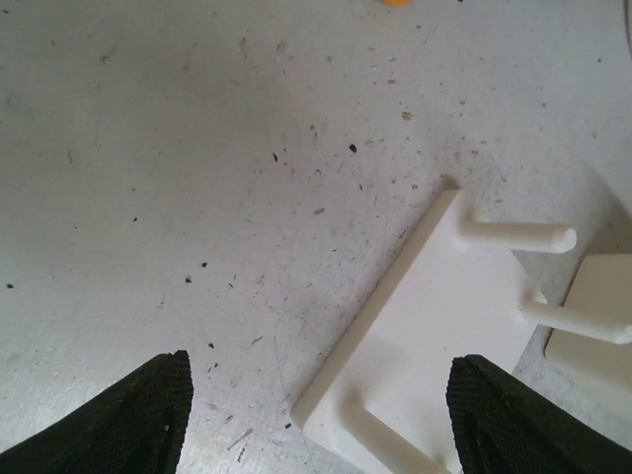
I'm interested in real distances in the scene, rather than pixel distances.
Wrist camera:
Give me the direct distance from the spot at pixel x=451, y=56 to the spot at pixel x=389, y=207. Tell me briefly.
About 0.103m.
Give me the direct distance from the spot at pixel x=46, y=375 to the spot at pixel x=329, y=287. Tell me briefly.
About 0.125m.
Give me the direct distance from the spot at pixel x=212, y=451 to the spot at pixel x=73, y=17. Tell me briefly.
About 0.189m.
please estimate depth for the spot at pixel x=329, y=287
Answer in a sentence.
It's about 0.201m away.
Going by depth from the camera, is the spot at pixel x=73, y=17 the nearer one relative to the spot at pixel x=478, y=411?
No
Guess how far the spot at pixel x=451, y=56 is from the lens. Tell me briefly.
0.232m.
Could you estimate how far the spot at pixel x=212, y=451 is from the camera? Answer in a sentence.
It's roughly 0.176m from the lens.
